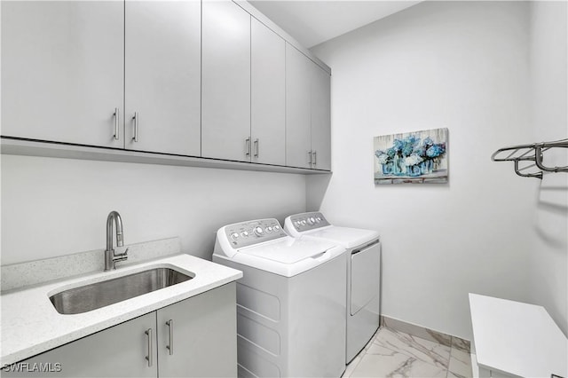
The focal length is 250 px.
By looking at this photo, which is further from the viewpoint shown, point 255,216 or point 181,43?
point 255,216

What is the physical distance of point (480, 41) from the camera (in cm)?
189

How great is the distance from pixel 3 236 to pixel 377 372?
2.31 metres

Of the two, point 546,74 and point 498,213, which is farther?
point 498,213

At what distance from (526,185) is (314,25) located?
2187mm

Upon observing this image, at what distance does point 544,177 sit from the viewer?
141 centimetres

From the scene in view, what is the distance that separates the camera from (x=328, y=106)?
8.52 ft

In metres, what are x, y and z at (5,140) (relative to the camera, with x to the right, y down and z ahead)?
(-0.94, -0.16, 0.84)

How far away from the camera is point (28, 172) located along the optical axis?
3.77ft

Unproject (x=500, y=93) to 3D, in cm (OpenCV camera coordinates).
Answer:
(158, -70, 182)

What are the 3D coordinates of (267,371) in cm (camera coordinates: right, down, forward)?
(-9, 103, 141)

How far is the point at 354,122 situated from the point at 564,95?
4.99ft

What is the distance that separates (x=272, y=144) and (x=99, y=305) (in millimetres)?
1389

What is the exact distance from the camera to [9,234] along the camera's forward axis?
110 cm

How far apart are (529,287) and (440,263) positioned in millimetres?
533

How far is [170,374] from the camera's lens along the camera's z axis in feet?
3.29

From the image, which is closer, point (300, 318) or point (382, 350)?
point (300, 318)

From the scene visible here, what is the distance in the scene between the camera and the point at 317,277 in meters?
1.47

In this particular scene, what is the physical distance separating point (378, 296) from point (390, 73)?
206cm

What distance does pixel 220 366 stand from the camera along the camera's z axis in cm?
118

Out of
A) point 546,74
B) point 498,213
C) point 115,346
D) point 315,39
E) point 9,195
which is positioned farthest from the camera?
point 315,39

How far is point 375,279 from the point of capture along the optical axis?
2.21m

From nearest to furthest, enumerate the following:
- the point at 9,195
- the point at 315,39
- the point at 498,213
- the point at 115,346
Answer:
the point at 115,346 → the point at 9,195 → the point at 498,213 → the point at 315,39
